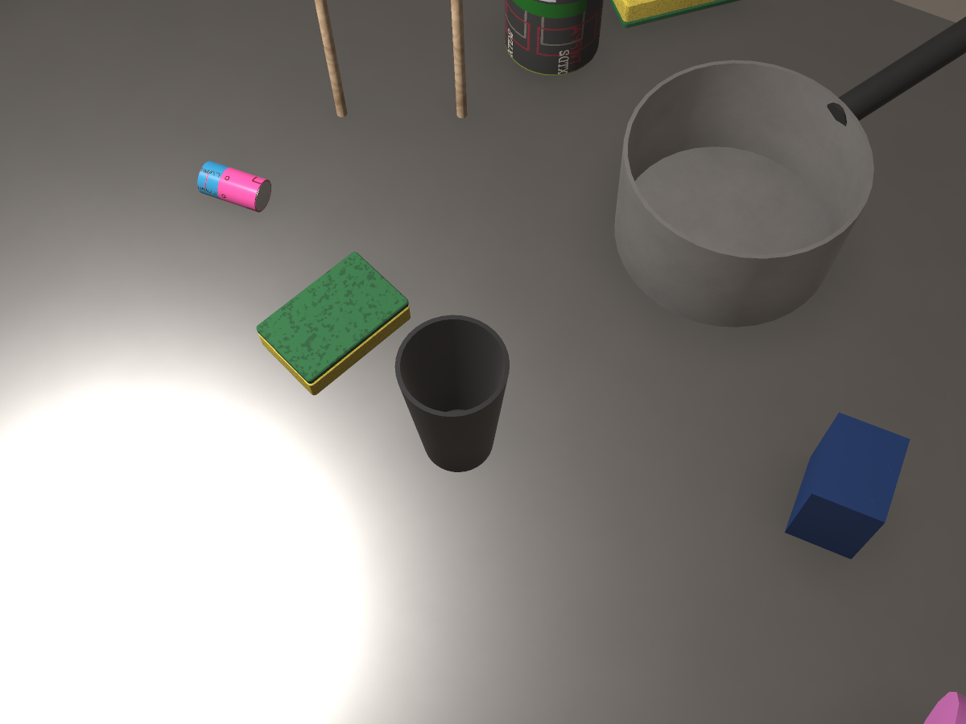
**Question:** will need to grip the cup located at x=454, y=382, how wide is it
Give it in cm. Leave out the unit.
**Answer:** 6.6

**Question:** Say which is more distant from the camera: the block located at x=848, y=486 or the battery located at x=234, y=186.
**Answer:** battery

**Question:** What's the camera's distance to the cup located at x=454, y=382? Give it in cm. Leave out the unit.
**Answer:** 74.0

**Question:** Measure the cup located at x=454, y=382 to the battery located at x=234, y=186, straight line. Give it in cm. Leave out the unit.
**Answer:** 24.4

